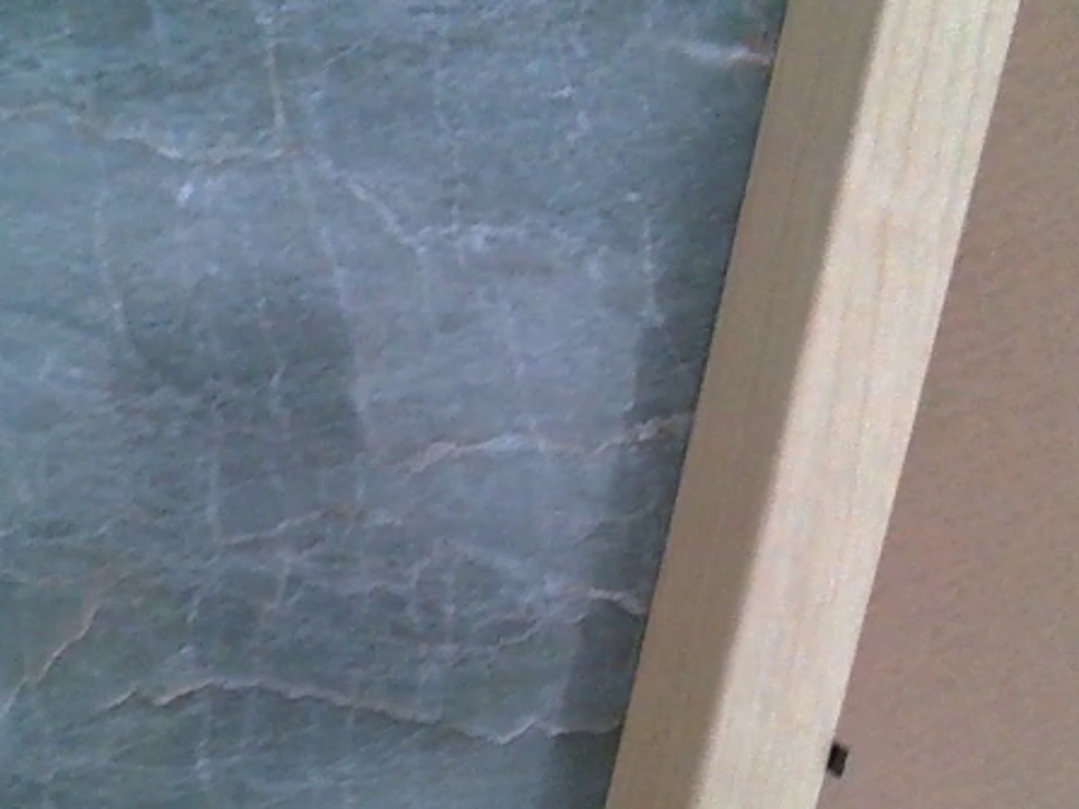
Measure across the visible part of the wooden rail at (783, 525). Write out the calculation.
Physical span ~ 2.8 cm
Edges: (680, 499), (879, 550)
Apparent span = sqrt((879 - 680)**2 + (550 - 499)**2) = 205 px
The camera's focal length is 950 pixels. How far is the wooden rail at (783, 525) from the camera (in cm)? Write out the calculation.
Distance from the camera = focal length * physical span / apparent span = 950 * 2.8 / 205 = 13.0 cm
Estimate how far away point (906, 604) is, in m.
0.154
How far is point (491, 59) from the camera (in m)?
0.126
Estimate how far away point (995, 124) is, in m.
0.144
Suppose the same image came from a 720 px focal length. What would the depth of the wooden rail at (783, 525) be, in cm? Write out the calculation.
Distance from the camera = focal length * physical span / apparent span = 720 * 2.8 / 205 = 9.8 cm
